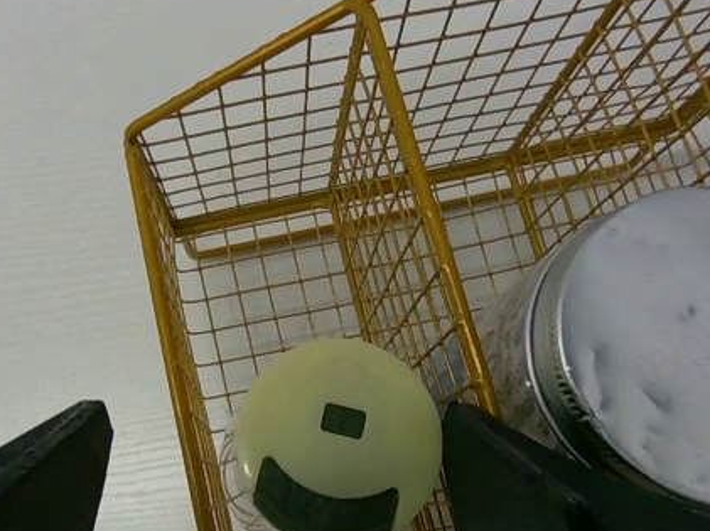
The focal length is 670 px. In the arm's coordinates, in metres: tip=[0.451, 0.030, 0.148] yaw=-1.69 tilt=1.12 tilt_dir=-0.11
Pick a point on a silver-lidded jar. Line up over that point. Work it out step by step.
Silver-lidded jar: pixel (692, 334)
Going straight down, the gripper lands at: (272, 415)
Error right in the image ≈ 0.073 m
Error up in the image ≈ 0.009 m
Image right, in the arm's axes = (cos(yaw), sin(yaw)) = (cos(-1.69), sin(-1.69)) = (-0.119, -0.993)
Image up, in the arm's axes = (-sin(yaw), cos(yaw)) = (0.993, -0.119)
Move = error right × image right + error up × image up = 0.073 × (-0.119, -0.993) + 0.009 × (0.993, -0.119) = (0.000, -0.074) m
New position = tip + move = (0.451, 0.030) + (0.000, -0.074) = (0.451, -0.044) m
Length of the move = √(0.000² + (-0.074)²) = 0.074 m
Lined up to begin with (within 0.02 m)? 0.074 ≥ 0.02, so no
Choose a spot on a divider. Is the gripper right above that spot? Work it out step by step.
Divider: pixel (414, 176)
Going straight down, the gripper lands at: (272, 415)
Error right in the image ≈ 0.033 m
Error up in the image ≈ 0.053 m
Image right, in the arm's axes = (cos(yaw), sin(yaw)) = (cos(-1.69), sin(-1.69)) = (-0.119, -0.993)
Image up, in the arm's axes = (-sin(yaw), cos(yaw)) = (0.993, -0.119)
Move = error right × image right + error up × image up = 0.033 × (-0.119, -0.993) + 0.053 × (0.993, -0.119) = (0.049, -0.039) m
New position = tip + move = (0.451, 0.030) + (0.049, -0.039) = (0.500, -0.009) m
Length of the move = √(0.049² + (-0.039)²) = 0.063 m
Lined up (within 0.02 m)? 0.063 ≥ 0.02, so no
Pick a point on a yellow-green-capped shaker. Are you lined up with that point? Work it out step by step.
Yellow-green-capped shaker: pixel (338, 434)
Going straight down, the gripper lands at: (272, 415)
Error right in the image ≈ 0.015 m
Error up in the image ≈ -0.004 m
Image right, in the arm's axes = (cos(yaw), sin(yaw)) = (cos(-1.69), sin(-1.69)) = (-0.119, -0.993)
Image up, in the arm's axes = (-sin(yaw), cos(yaw)) = (0.993, -0.119)
Move = error right × image right + error up × image up = 0.015 × (-0.119, -0.993) + (-0.004) × (0.993, -0.119) = (-0.006, -0.014) m
New position = tip + move = (0.451, 0.030) + (-0.006, -0.014) = (0.445, 0.016) m
Length of the move = √((-0.006)² + (-0.014)²) = 0.015 m
Lined up (within 0.02 m)? 0.015 < 0.02, so yes
